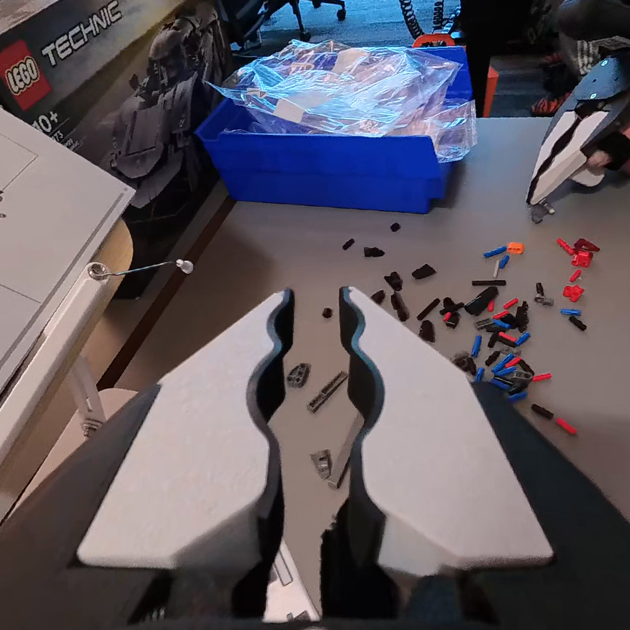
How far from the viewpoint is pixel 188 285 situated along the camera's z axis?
535mm

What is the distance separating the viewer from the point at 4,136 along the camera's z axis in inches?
12.20

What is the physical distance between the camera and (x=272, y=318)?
0.382 ft

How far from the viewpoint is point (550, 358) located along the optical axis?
1.272ft

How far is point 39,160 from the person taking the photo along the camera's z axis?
1.038 feet

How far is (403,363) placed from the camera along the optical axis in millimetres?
99

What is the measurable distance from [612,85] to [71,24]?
507mm

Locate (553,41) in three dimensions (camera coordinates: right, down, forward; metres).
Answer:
(1.153, -1.307, 2.284)

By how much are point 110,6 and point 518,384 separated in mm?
513

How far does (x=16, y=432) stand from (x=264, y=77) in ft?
1.71

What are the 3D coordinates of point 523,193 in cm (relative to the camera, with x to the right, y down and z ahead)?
(24.3, -13.8, 53.9)

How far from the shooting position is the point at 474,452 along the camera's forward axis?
77mm

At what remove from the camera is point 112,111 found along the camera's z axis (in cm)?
47.3

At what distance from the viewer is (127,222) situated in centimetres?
50.6

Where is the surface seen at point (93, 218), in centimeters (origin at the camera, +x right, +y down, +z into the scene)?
(-15.0, -6.4, 31.7)
